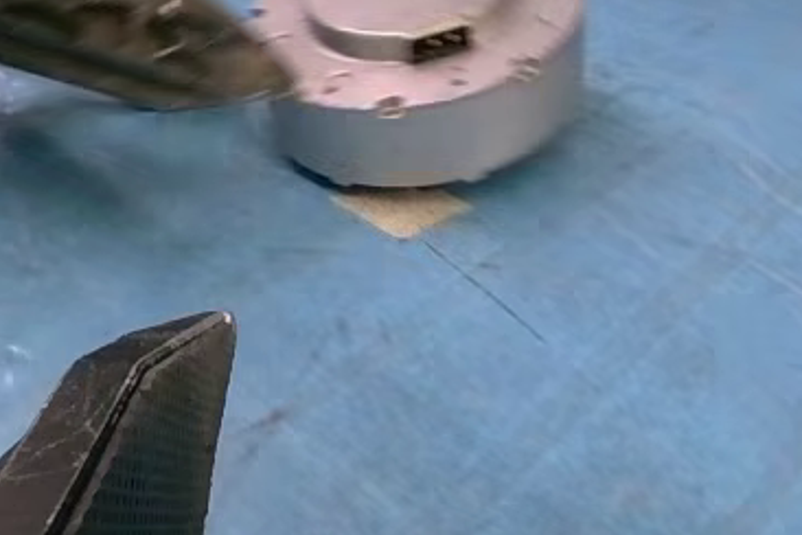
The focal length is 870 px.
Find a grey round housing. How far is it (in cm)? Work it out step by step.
Position in the image: (430, 40)
Edges: (292, 67), (582, 40)
Apparent span = sqrt((582 - 292)**2 + (67 - 40)**2) = 291 px
Actual span ~ 7.5 cm
Distance from the camera = focal length * actual span / apparent span = 870 * 7.5 / 291 = 22.4 cm
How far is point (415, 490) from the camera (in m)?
0.15
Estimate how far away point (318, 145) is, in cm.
22.3
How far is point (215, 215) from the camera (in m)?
0.22
